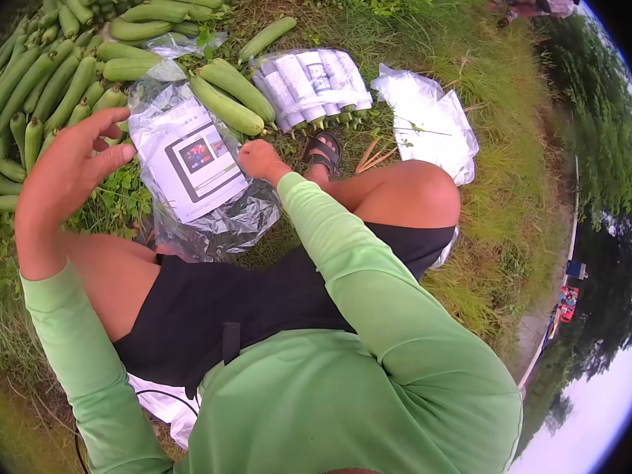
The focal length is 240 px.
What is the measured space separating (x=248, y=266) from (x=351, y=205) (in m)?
0.377

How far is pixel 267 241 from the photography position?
0.671 m

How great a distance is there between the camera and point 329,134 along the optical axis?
2.402 ft

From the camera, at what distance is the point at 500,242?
4.538 feet

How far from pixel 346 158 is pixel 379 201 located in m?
0.460

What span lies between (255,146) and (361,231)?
31.1 cm

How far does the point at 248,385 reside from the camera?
0.770 ft

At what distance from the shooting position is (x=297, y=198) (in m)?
0.396

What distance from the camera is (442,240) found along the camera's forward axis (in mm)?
335

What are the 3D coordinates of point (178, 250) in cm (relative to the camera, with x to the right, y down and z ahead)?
(-34.2, 3.2, 53.8)

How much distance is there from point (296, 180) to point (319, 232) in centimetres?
12.5

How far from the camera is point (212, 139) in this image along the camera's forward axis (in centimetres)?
56.5

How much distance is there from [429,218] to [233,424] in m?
0.357

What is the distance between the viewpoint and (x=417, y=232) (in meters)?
0.335

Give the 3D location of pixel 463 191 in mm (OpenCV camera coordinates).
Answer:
(698, -213, 979)

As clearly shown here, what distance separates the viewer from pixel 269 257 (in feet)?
2.240

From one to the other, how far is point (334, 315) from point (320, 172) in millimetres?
447

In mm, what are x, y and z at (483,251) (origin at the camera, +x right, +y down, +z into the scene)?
(1108, 88, 1319)
